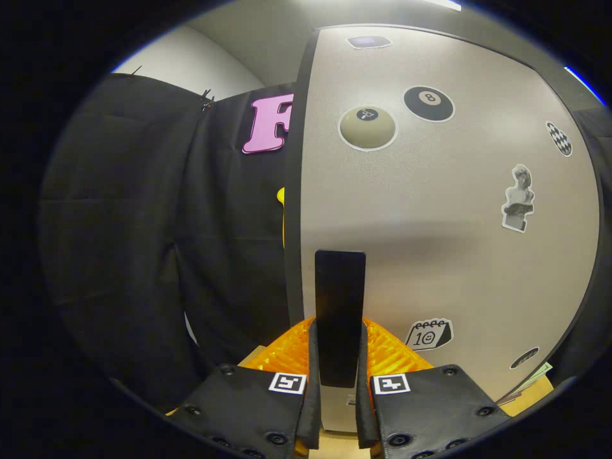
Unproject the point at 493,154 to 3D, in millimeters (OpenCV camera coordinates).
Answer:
(151, -75, 104)

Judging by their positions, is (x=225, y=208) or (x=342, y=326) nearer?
(x=342, y=326)

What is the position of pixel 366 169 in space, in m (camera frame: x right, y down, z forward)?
(0.043, -0.051, 0.140)

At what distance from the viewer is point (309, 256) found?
0.152 m

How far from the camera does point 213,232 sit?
2.638ft

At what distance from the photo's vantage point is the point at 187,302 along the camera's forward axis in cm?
83.8

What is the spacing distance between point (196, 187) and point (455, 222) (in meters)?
0.928

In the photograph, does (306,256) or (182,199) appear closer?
(306,256)

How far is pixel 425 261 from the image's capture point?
13.0 cm

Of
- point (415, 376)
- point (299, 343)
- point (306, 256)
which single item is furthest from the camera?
point (306, 256)

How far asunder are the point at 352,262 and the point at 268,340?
852 mm

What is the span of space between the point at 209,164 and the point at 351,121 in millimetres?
820

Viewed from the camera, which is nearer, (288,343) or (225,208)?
(288,343)

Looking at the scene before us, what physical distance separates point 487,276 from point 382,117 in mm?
174

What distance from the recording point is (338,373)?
0.117 meters

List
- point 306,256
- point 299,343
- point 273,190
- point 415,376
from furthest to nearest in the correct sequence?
1. point 273,190
2. point 306,256
3. point 299,343
4. point 415,376

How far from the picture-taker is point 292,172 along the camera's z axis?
15.9 centimetres

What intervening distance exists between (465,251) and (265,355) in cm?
15.8

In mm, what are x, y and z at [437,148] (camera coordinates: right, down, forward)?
(98, -73, 122)

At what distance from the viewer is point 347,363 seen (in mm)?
115

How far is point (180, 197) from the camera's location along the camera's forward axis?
0.804 metres

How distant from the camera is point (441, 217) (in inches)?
4.91
